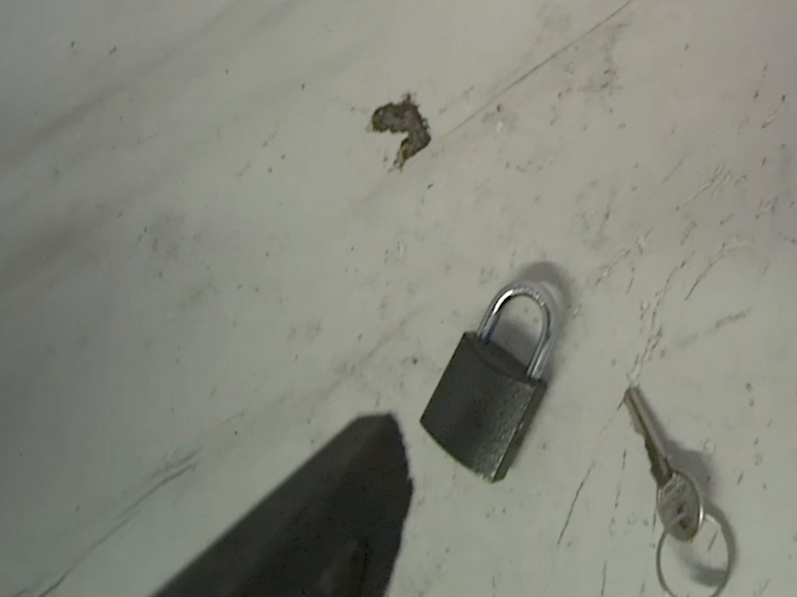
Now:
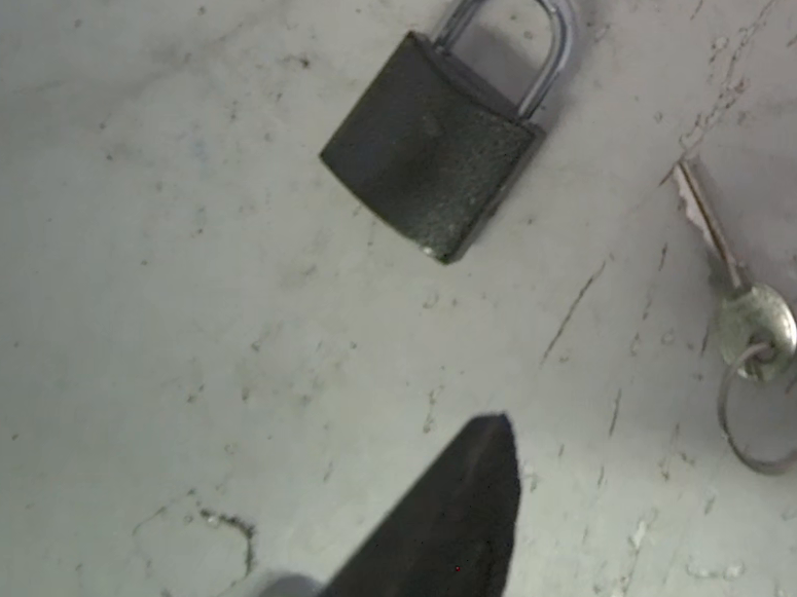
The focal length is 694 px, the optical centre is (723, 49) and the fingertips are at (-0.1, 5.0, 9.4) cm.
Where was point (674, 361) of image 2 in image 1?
[636, 535]
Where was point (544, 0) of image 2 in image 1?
[537, 298]
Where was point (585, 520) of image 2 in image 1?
out of view
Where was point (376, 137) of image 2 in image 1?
[448, 403]
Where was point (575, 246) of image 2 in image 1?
[571, 459]
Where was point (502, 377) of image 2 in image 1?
[534, 561]
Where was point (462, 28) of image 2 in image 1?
[495, 324]
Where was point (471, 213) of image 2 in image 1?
[505, 446]
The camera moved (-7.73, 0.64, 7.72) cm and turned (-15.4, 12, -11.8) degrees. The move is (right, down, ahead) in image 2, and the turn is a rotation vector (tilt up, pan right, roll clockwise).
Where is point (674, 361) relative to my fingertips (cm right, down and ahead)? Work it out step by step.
Match in image 1: (636, 535)
Lens distortion: small
With the camera's turn undone = (636, 535) rotated by (15.4, -12, 11.8) degrees = (430, 277)
Disparity in x = 430 - 674 = -244 px
Pixels from centre = 430 - 723 = -293 px
Depth = (focal length × move right - pixels from centre × move ahead) / disparity = (694 × (-7.73) - (-293) × 7.72) / (-244) = (-5364.62 - (-2261.96)) / (-244) = -3102.66 / (-244) = 12.7 cm
Right of the camera ≈ -0.9 cm
Down from the camera ≈ 5.3 cm
Offset = (right, down, depth) - fingertips = (-0.9, 5.3, 12.7) - (-0.1, 5.0, 9.4) = (-0.8, 0.3, 3.3) cm
Between the fingers? no
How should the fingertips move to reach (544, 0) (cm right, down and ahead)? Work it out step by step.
Match in image 1: (537, 298)
Lens distortion: small
With the camera's turn undone = (537, 298) rotated by (15.4, -12, 11.8) degrees = (353, 56)
Disparity in x = 353 - 544 = -191 px
Pixels from centre = 353 - 723 = -370 px
Depth = (focal length × move right - pixels from centre × move ahead) / disparity = (694 × (-7.73) - (-370) × 7.72) / (-191) = (-5364.62 - (-2856.4)) / (-191) = -2508.22 / (-191) = 13.1 cm
Right of the camera = (x - centre x) × depth / focal length = (544 - 723) × 13.1 / 694 = -3.4 cm
Down from the camera = (y - centre y) × depth / focal length = (0 - 49) × 13.1 / 694 = -0.9 cm
Offset = (right, down, depth) - fingertips = (-3.4, -0.9, 13.1) - (-0.1, 5.0, 9.4) = (-3.3, -5.9, 3.7) cm
Between the fingers? no
